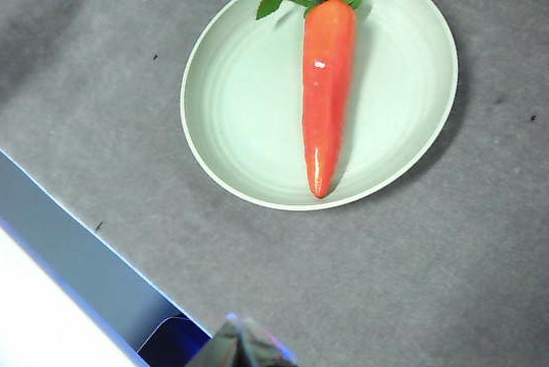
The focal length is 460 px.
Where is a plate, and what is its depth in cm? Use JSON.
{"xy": [243, 76], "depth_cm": 37.9}
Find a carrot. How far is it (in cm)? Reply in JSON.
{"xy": [330, 20], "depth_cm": 32.3}
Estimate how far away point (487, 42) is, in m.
0.332
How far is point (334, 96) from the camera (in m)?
0.320
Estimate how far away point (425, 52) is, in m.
0.330
